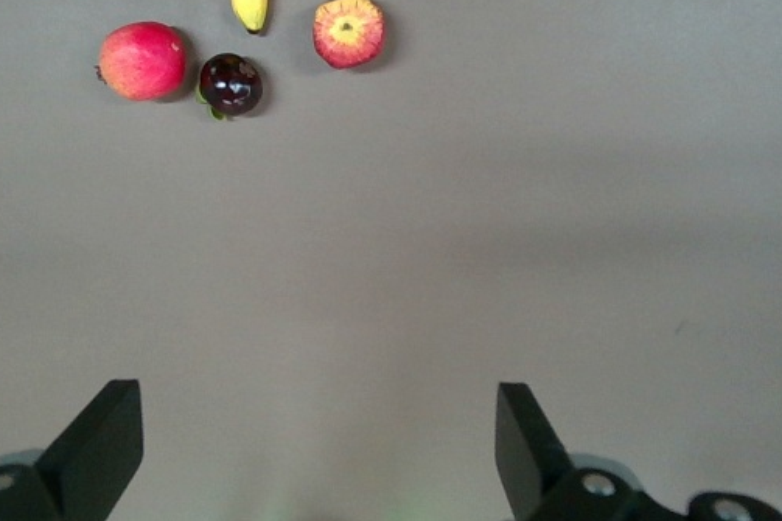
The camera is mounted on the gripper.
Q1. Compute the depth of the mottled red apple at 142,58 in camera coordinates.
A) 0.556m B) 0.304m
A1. A)

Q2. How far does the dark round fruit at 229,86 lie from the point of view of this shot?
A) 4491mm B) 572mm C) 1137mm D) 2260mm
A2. B)

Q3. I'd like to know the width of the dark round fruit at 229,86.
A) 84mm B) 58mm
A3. B)

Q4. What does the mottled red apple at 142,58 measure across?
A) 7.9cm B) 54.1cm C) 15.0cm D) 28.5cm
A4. A)

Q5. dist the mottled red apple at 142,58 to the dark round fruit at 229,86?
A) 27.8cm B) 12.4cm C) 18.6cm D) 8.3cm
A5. D)

